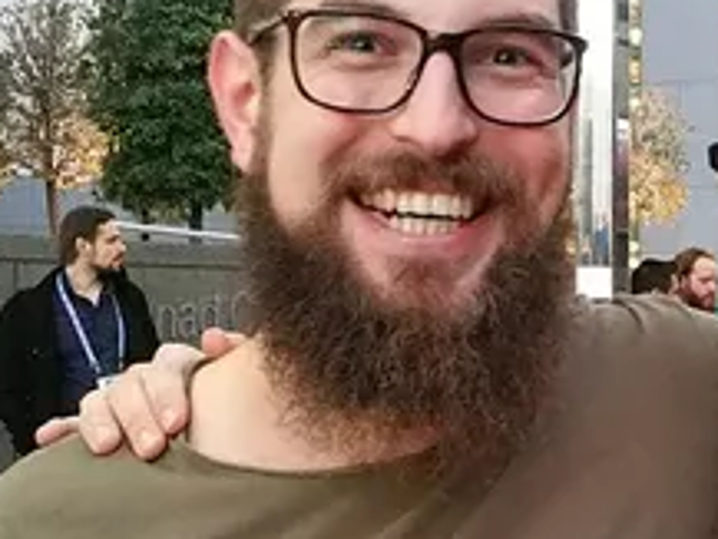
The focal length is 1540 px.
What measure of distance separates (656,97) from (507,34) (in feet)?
76.7

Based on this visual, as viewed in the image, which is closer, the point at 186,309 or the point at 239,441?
the point at 239,441

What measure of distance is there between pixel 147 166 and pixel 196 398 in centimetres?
1749

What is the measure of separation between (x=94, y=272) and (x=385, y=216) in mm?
5409

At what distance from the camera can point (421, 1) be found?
1582 millimetres

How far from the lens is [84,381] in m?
6.68

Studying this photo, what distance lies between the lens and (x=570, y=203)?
1.77 m

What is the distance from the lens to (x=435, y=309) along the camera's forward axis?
1.63 m

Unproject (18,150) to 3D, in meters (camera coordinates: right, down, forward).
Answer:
(-5.92, -2.08, 28.28)

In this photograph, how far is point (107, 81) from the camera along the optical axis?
67.2ft

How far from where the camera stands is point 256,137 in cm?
175

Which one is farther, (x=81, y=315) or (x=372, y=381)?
(x=81, y=315)

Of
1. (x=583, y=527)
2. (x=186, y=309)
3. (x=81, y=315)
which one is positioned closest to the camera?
(x=583, y=527)

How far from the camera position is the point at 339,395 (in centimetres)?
160

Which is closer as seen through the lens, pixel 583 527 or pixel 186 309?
pixel 583 527

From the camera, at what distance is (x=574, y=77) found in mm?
1679

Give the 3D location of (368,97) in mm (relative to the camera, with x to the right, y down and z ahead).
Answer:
(11, -175, 1592)

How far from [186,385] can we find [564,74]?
0.55 m

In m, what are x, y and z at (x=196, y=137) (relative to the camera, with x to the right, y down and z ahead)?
(-1.91, -1.58, 18.97)

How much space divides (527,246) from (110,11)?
65.7ft

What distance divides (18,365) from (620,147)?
285cm

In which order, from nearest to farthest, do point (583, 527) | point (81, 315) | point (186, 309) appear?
point (583, 527) → point (81, 315) → point (186, 309)

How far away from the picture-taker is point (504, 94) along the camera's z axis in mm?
1605
